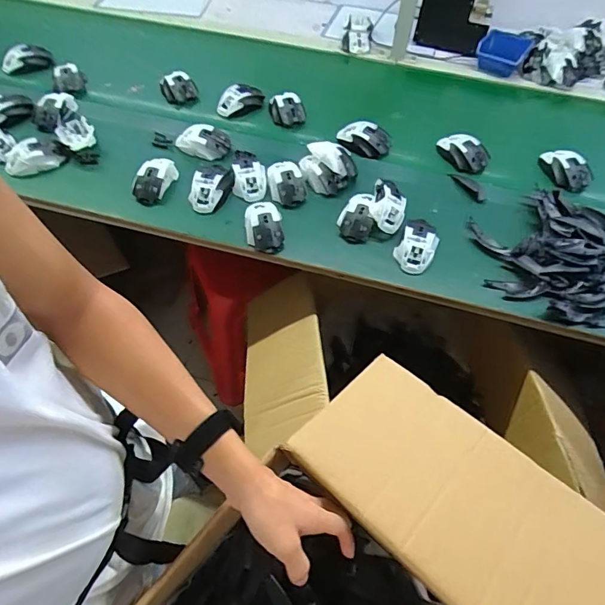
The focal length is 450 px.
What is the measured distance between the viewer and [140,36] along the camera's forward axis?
1231mm

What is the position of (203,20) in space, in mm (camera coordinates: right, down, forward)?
(-265, -755, 1197)

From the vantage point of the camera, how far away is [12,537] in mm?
289

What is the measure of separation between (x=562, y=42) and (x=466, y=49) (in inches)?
9.68

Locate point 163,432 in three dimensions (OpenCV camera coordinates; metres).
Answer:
(-0.130, 0.122, 0.419)

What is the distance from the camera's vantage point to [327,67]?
1.21 m

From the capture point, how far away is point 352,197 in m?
0.85

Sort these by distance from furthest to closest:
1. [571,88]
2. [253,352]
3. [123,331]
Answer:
[571,88], [253,352], [123,331]

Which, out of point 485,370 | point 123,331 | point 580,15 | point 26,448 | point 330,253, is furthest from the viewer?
point 580,15

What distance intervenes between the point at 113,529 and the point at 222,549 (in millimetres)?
161

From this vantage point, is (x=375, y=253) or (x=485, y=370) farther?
(x=485, y=370)

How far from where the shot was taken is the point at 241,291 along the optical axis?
1.07 meters

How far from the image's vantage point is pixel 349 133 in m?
0.96

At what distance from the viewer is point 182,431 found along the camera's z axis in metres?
0.41

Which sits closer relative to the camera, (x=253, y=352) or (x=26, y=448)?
(x=26, y=448)

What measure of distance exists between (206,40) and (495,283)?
1.00m

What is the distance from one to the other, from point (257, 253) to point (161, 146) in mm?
343

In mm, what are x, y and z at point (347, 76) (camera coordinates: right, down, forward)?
(120, -610, 1205)

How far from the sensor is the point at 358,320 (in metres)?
1.04

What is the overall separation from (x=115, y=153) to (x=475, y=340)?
888 millimetres

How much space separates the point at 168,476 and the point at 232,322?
23.74 inches

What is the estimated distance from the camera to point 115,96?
3.470 ft

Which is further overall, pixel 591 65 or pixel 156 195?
pixel 591 65
